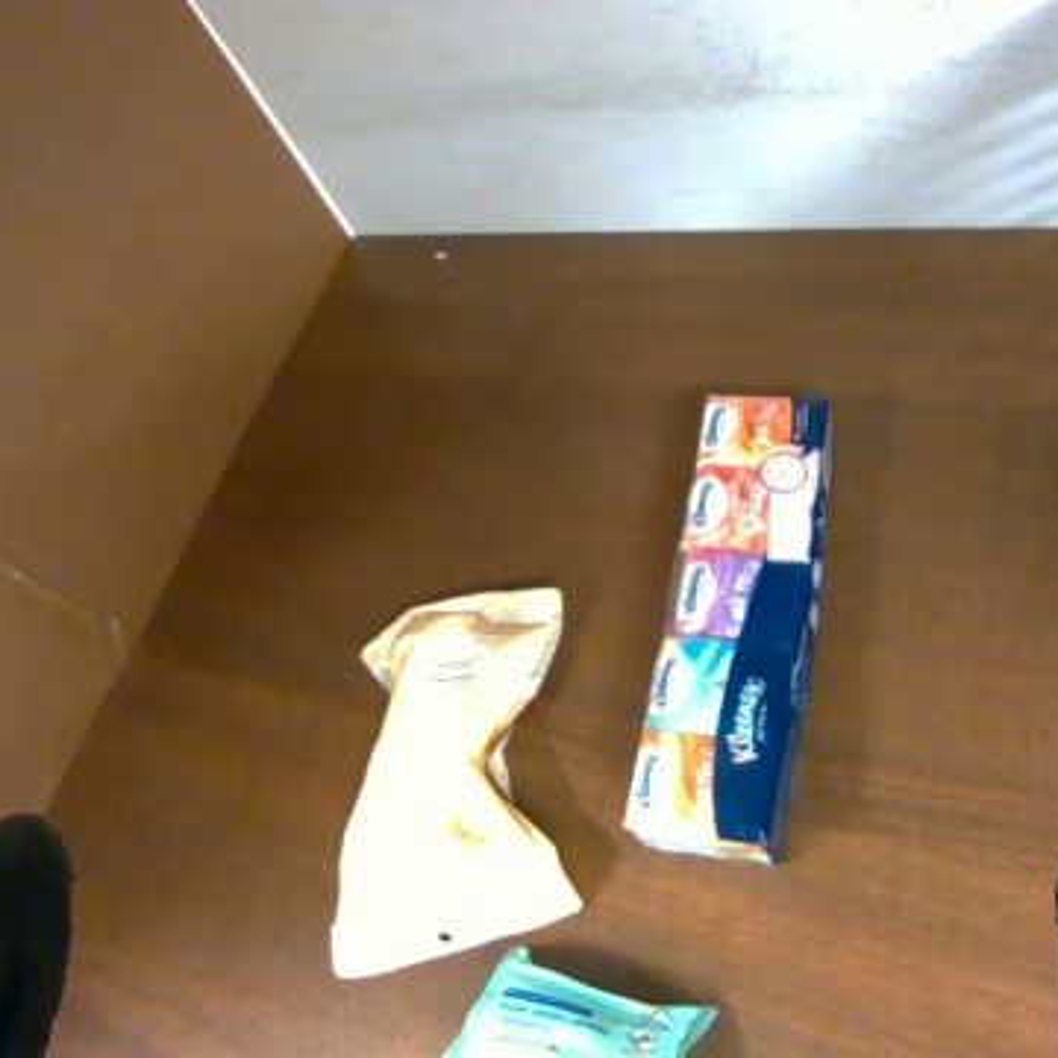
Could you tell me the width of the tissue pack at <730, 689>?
7.7cm.
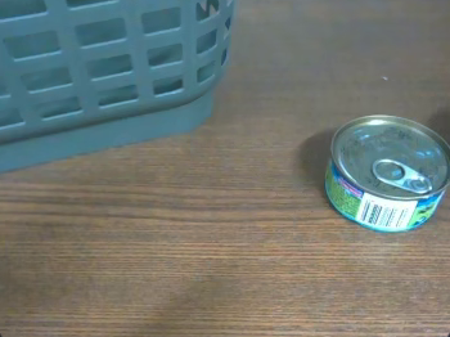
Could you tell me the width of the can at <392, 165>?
7.2cm.
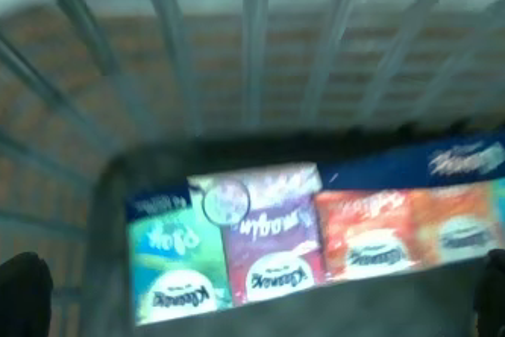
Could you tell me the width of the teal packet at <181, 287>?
5.1cm.
